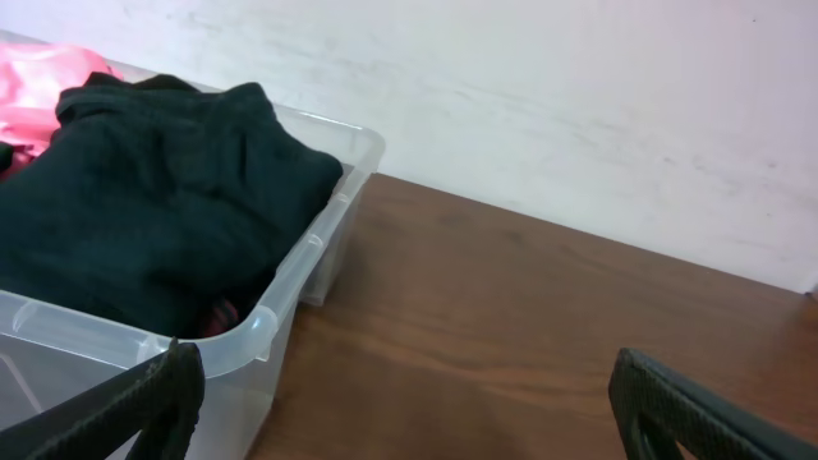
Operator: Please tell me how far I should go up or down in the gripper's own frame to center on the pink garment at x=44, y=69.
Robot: up: 5.1 cm
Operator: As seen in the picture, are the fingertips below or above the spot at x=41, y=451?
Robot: above
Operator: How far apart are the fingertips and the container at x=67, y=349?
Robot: approximately 12.7 cm
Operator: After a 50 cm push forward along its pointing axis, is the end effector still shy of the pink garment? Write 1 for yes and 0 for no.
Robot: 0
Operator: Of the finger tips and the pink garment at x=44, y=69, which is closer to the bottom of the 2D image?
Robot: the finger tips
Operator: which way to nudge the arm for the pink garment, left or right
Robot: left
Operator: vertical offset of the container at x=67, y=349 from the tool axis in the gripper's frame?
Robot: down: 2.7 cm
